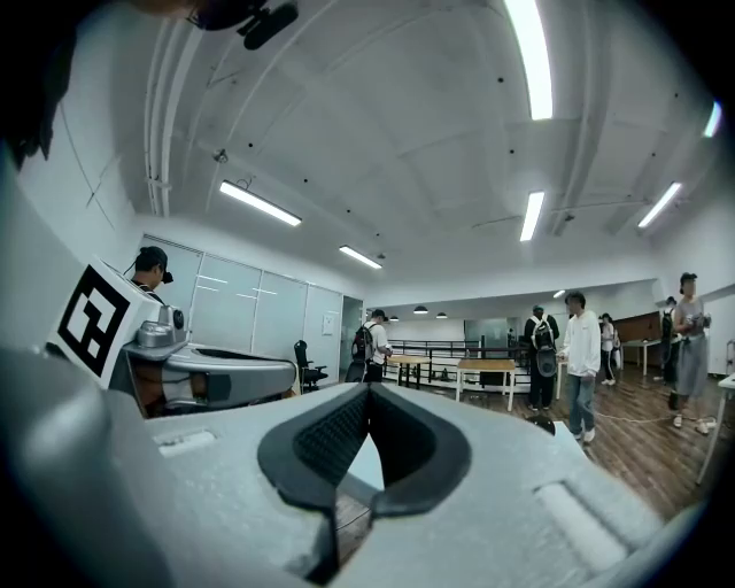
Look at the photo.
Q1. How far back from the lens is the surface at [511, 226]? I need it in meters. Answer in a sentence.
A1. The camera is separated from the surface at [511, 226] by 2.90 meters.

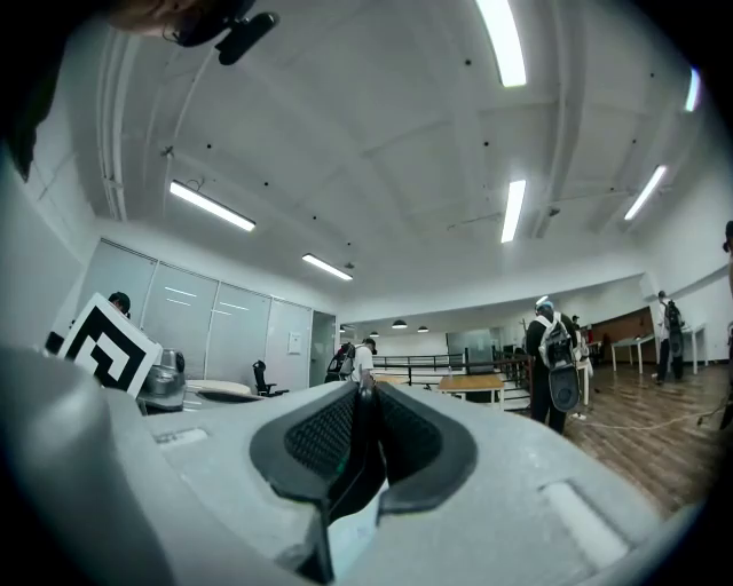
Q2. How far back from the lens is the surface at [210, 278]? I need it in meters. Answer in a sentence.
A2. The camera is separated from the surface at [210, 278] by 2.17 meters.

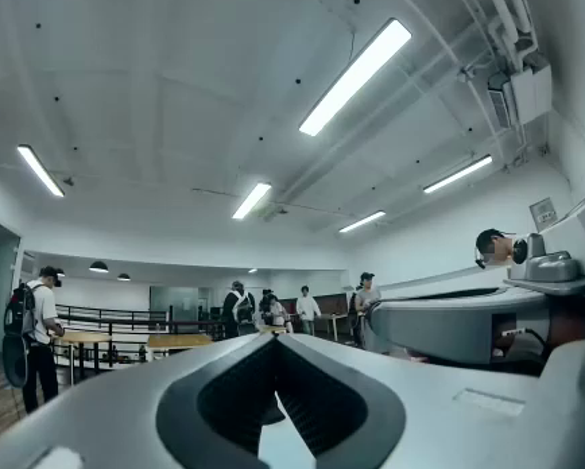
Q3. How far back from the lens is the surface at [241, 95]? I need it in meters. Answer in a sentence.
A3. The camera is separated from the surface at [241, 95] by 2.05 meters.

